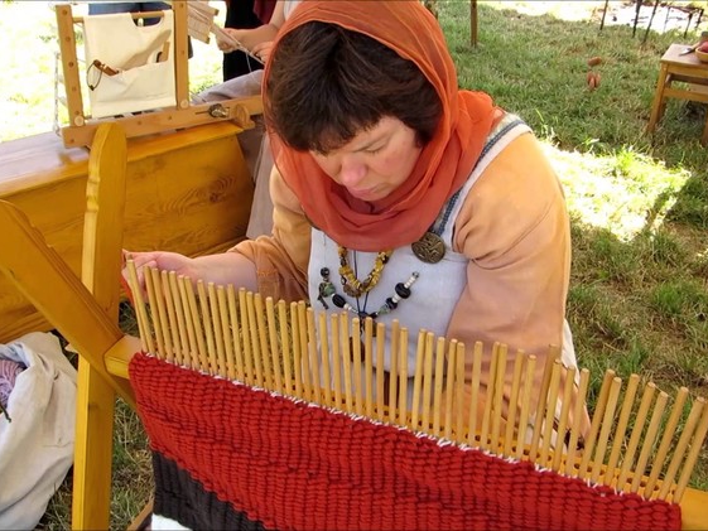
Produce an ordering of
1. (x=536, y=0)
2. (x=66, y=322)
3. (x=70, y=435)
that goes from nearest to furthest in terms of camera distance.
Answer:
1. (x=66, y=322)
2. (x=70, y=435)
3. (x=536, y=0)

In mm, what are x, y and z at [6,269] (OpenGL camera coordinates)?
(-489, -5, -999)

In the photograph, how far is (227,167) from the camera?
9.27 feet

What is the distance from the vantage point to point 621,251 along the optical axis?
324 centimetres

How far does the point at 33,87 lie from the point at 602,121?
3.67 meters

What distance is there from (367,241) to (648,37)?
6269mm

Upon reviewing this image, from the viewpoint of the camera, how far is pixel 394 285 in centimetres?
141

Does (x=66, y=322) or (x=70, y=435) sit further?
(x=70, y=435)

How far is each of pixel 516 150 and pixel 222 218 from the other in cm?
184

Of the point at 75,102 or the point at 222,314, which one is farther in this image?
the point at 75,102

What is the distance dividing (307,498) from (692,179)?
3.40 metres

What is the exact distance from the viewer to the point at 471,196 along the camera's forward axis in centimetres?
126

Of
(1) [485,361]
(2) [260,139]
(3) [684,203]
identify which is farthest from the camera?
(3) [684,203]

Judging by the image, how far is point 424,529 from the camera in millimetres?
1012

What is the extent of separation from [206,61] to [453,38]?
2.26 m

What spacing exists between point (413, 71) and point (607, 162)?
10.9ft

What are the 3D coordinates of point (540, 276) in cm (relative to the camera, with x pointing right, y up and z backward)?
(33, -2, -127)

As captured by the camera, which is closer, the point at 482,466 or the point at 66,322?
the point at 482,466

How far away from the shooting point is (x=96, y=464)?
1272mm

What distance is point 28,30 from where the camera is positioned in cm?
551

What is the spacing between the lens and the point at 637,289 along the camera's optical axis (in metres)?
3.00

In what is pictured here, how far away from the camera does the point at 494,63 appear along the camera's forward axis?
5830 mm

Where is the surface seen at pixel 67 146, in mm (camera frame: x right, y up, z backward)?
(-927, 384, -2298)
